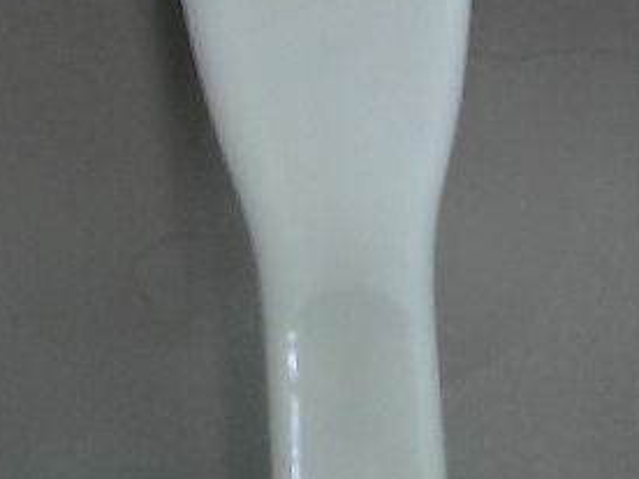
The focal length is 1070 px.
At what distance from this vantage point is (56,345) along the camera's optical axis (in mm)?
205

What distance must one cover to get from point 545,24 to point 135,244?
0.273 feet

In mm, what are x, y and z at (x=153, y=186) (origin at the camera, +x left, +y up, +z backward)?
(29, 10, -194)

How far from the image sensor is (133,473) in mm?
216

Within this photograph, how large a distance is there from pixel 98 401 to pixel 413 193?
0.261 feet

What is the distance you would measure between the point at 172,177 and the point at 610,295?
0.279 feet

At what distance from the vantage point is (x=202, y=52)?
0.163m

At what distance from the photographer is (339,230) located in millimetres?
167

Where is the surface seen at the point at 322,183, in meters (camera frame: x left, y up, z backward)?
(-0.001, 0.009, -0.165)

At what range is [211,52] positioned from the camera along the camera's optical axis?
6.39 inches

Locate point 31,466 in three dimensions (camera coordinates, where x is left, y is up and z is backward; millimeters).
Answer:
(54, -42, -214)

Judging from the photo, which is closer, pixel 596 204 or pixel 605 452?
pixel 596 204

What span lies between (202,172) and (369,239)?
4.0 centimetres

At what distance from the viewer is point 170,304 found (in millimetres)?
202

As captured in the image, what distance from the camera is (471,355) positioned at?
0.208 metres

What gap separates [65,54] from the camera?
7.25 inches

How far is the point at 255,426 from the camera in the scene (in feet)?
0.697

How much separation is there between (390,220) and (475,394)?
58mm

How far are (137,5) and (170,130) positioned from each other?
0.023 m
